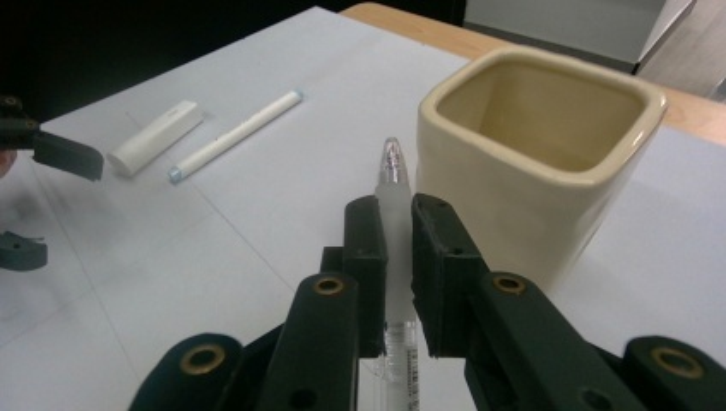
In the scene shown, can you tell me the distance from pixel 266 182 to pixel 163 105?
18.1 cm

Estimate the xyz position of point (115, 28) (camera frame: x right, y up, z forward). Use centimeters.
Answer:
(-47.5, 34.0, 71.0)

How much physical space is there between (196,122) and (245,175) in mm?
96

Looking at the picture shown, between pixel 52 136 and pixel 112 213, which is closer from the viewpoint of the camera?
pixel 52 136

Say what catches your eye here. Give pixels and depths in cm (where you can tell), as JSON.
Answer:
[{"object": "clear plastic pen", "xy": [392, 168]}, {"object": "cream square cup", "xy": [535, 154]}, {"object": "white pen", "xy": [235, 134], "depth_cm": 32.5}]

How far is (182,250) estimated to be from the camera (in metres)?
0.256

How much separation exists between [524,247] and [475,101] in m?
0.082

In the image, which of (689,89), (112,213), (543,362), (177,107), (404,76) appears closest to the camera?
(543,362)

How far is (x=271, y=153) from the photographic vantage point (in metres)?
0.319

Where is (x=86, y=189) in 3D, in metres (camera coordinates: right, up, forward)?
(-0.230, 0.013, 0.307)

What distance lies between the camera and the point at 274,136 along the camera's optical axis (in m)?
0.334

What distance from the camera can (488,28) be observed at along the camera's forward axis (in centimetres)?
171.2

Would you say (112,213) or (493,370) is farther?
(112,213)

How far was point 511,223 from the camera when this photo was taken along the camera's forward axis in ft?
0.489

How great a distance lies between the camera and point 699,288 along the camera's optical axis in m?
0.205

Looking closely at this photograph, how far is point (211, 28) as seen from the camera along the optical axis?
2.916 feet

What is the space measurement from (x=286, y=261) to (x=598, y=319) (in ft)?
0.601

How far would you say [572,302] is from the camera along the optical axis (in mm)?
206
